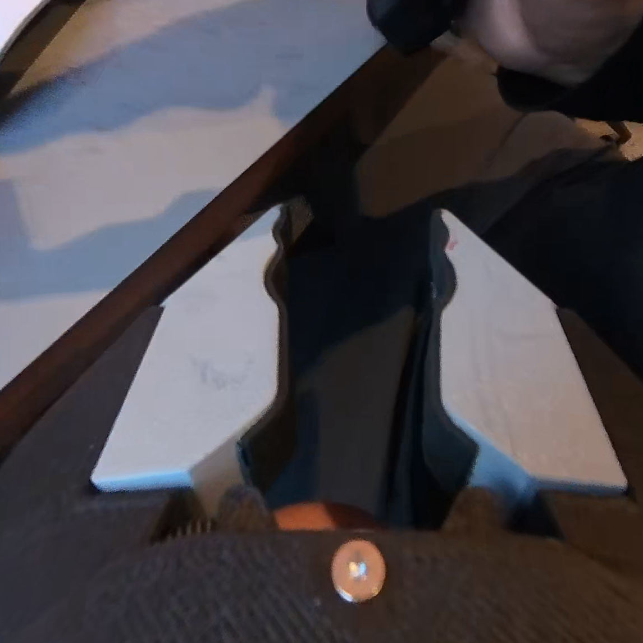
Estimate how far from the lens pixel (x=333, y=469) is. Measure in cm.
22.0cm.
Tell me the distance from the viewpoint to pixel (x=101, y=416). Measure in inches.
3.1in.
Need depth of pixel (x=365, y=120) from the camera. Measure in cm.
32.1cm.
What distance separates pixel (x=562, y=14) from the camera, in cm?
13.4cm.
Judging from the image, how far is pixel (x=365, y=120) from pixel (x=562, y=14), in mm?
199mm.
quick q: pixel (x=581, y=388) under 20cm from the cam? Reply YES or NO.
YES.
